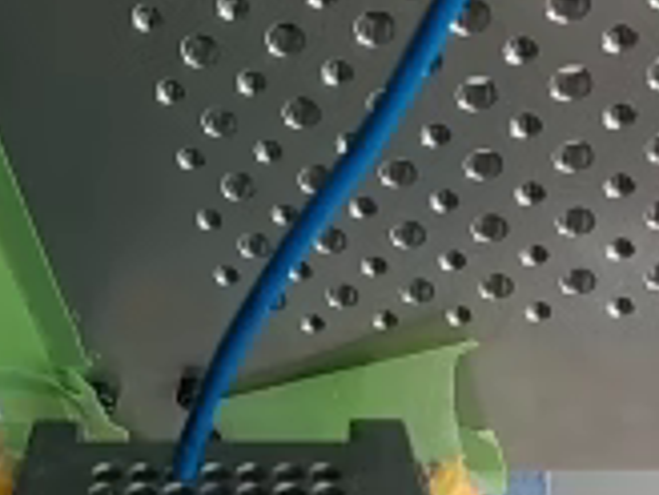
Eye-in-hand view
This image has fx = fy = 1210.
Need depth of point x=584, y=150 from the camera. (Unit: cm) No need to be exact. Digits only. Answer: 30
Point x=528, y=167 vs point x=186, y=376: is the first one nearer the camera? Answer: yes
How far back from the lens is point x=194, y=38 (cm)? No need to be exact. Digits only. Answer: 28
